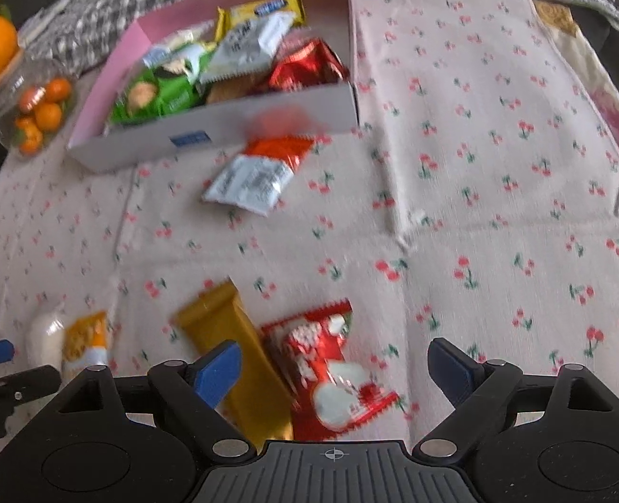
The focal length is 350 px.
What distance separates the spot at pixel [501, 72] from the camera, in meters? About 0.235 meters
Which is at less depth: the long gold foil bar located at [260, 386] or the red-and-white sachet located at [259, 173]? The long gold foil bar
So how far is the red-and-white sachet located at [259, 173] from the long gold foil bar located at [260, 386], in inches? About 5.0 inches
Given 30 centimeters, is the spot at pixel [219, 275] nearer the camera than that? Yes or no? Yes
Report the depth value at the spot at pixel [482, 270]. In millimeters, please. About 179 millimeters
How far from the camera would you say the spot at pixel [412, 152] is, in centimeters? About 21.9 centimeters
